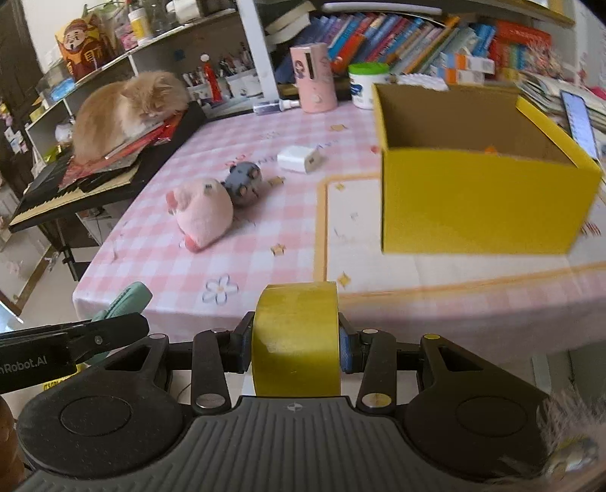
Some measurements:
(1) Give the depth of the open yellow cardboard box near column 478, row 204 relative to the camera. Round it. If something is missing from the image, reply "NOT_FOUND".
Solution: 8 inches, roughly.
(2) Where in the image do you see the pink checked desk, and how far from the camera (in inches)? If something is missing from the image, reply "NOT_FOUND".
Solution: column 265, row 265, 12 inches
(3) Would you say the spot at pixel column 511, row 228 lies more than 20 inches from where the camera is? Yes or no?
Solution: no
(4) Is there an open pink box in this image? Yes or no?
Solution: no
